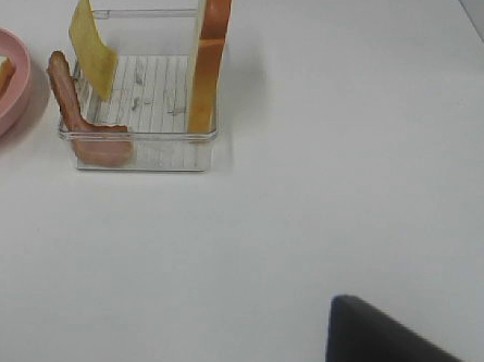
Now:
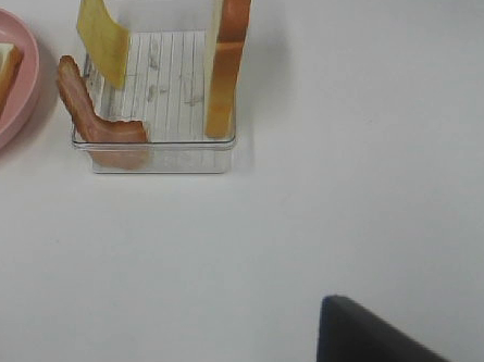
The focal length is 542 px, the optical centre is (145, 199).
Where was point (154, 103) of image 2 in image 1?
[139, 112]
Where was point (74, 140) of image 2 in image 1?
[61, 129]
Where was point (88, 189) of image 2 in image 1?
[72, 184]
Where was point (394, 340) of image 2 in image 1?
on the gripper
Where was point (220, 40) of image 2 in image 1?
[202, 37]
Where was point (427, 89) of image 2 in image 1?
[393, 107]
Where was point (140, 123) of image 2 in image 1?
[125, 127]
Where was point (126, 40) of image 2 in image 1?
[114, 61]
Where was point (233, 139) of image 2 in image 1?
[213, 132]
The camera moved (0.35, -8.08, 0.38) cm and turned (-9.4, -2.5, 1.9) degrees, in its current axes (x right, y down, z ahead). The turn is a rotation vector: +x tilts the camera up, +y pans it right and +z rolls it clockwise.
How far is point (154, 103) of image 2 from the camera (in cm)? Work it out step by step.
In image 1: (139, 112)
Lens distortion: small
With the camera's turn undone = (139, 112) rotated by (9.4, 2.5, -1.9) degrees = (158, 17)
Shift in y = 17 − 103 = -86 px
Pixels from centre = 17 − 199 = -182 px
Depth = (focal length × move down − pixels from centre × move ahead) ÷ shift = (542 × (-8.08) − (-182) × 0.38) ÷ (-86) = (-4379.36 − (-69.16)) ÷ (-86) = -4310.2 ÷ (-86) = 50.1 cm
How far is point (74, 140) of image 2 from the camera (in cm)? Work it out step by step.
In image 1: (61, 129)
Lens distortion: small
With the camera's turn undone = (61, 129) rotated by (9.4, 2.5, -1.9) degrees = (79, 39)
Shift in y = 39 − 140 = -101 px
Pixels from centre = 39 − 199 = -160 px
Depth = (focal length × move down − pixels from centre × move ahead) ÷ shift = (542 × (-8.08) − (-160) × 0.38) ÷ (-101) = (-4379.36 − (-60.8)) ÷ (-101) = -4318.56 ÷ (-101) = 42.8 cm
